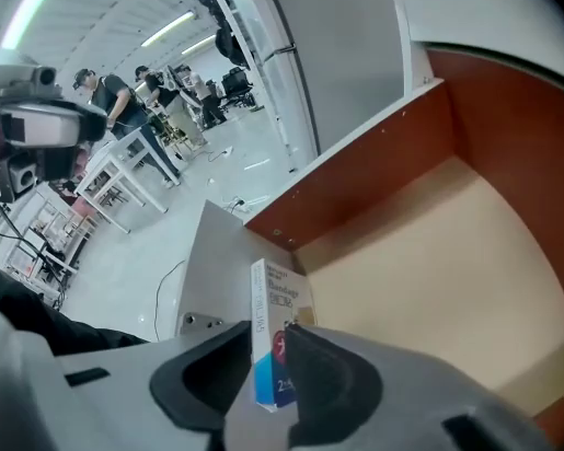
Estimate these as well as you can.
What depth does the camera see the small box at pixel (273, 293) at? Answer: The camera is 15.2 cm from the small box at pixel (273, 293).
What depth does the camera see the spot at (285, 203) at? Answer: The camera is 19.3 cm from the spot at (285, 203).
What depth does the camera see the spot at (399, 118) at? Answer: The camera is 12.9 cm from the spot at (399, 118).
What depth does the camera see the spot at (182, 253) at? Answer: The camera is 100.8 cm from the spot at (182, 253).
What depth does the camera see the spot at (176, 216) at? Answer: The camera is 134.6 cm from the spot at (176, 216).
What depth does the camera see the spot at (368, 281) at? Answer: The camera is 17.1 cm from the spot at (368, 281).
